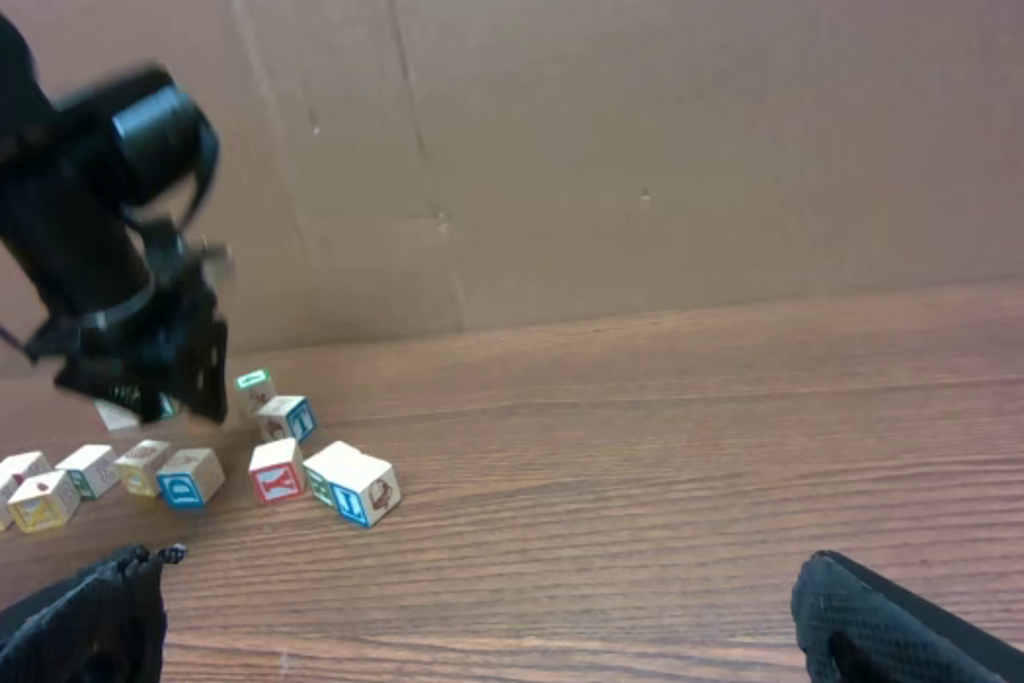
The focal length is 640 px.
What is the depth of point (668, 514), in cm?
36.1
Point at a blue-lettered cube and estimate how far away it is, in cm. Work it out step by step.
Position in the image: (285, 418)
Edges: (258, 420), (314, 417)
Size in the image = √((314 − 258)² + (420 − 417)²) = 56 px
True size ≈ 4.4 cm
Distance from the camera = focal length × true size ÷ size in the image = 640 × 4.4 ÷ 56 = 50.3 cm
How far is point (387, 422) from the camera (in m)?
0.52
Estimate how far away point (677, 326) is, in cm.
57.5
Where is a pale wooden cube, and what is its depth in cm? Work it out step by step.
Position in the image: (45, 496)
Edges: (35, 479), (53, 528)
Size in the image = √((53 − 35)² + (528 − 479)²) = 52 px
True size ≈ 3.9 cm
Distance from the camera = focal length × true size ÷ size in the image = 640 × 3.9 ÷ 52 = 48.0 cm
